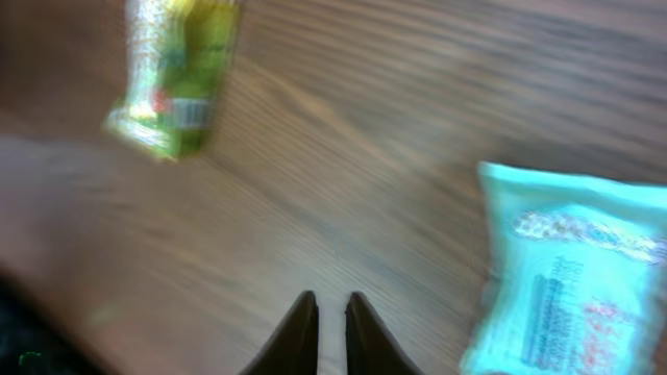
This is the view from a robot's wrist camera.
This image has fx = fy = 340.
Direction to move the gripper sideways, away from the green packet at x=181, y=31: right.
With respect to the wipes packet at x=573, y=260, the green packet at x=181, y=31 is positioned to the left in the frame.
